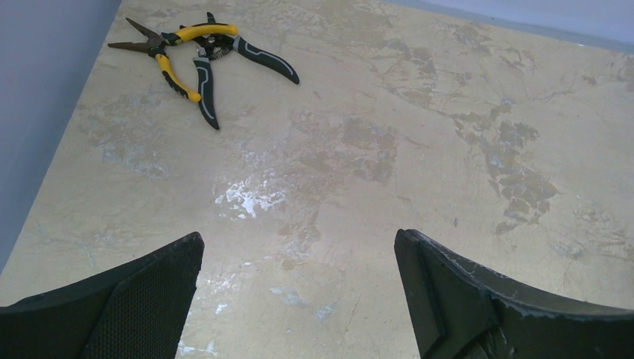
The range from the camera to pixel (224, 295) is thirty-four centimetres.
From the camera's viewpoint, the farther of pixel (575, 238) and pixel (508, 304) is pixel (575, 238).
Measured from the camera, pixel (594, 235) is forty-one centimetres away.
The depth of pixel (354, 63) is forty-five centimetres.
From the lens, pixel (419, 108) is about forty-four centimetres away.
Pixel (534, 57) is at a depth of fifty centimetres.
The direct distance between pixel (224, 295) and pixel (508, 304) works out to thirty-two centimetres.
